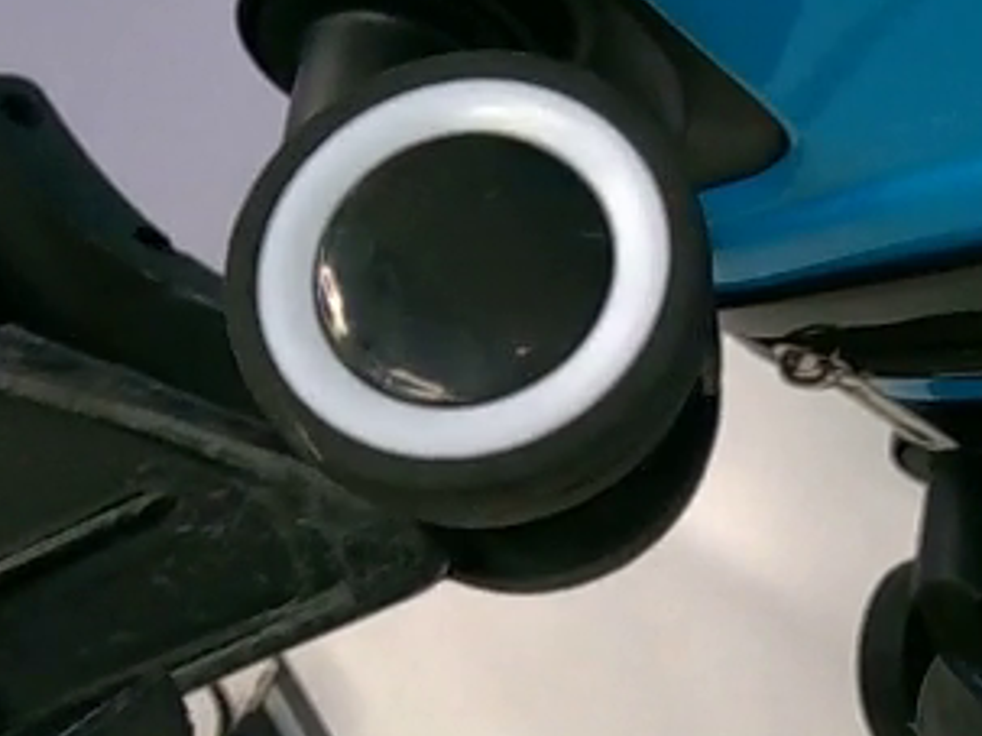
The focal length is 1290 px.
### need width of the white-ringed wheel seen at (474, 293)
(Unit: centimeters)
4.8 cm

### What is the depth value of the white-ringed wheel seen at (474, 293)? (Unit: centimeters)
12.9 cm

